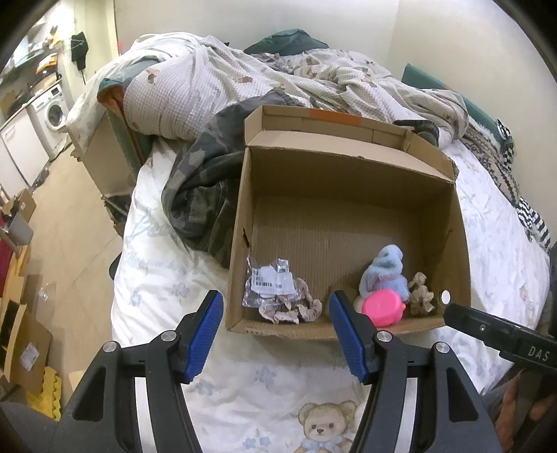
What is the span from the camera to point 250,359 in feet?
0.721

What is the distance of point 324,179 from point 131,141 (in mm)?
452

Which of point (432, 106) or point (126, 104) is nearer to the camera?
point (126, 104)

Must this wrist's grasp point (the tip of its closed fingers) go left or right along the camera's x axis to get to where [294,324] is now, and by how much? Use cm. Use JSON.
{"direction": "right", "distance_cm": 2.1}

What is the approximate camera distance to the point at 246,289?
240 millimetres

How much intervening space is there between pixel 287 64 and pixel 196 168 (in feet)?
3.450

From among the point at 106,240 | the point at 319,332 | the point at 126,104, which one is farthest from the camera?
the point at 106,240

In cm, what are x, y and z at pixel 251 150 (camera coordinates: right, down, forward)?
(-2.7, -9.3, 21.7)

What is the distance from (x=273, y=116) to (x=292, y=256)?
0.253 m

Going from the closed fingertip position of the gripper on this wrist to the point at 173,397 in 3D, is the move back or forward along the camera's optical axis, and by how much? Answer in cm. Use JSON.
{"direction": "back", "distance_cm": 8.5}

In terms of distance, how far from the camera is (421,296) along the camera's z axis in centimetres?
24.3

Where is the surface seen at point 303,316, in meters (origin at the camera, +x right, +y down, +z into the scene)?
(0.032, 0.093, 0.239)

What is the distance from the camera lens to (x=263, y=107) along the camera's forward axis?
337 mm

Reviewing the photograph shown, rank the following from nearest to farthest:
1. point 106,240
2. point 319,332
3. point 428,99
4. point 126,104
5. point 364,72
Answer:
1. point 319,332
2. point 126,104
3. point 428,99
4. point 364,72
5. point 106,240

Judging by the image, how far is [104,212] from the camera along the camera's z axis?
3.003 ft

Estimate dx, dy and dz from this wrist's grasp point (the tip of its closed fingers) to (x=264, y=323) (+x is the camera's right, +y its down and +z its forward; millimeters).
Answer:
(-13, 59, 89)

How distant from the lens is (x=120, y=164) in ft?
2.073

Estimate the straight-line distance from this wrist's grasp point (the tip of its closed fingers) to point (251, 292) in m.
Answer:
0.119

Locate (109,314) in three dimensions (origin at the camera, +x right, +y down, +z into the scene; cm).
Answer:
(-69.8, 32.1, 65.1)

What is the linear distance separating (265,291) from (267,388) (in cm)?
11.9

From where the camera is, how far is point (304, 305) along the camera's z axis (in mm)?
259

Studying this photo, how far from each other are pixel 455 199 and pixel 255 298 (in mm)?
299

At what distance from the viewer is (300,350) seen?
22.9 cm

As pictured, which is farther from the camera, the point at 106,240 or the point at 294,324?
the point at 106,240

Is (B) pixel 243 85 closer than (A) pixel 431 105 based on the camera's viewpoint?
Yes

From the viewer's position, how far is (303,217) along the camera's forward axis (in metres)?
0.304

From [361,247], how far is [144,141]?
0.526m
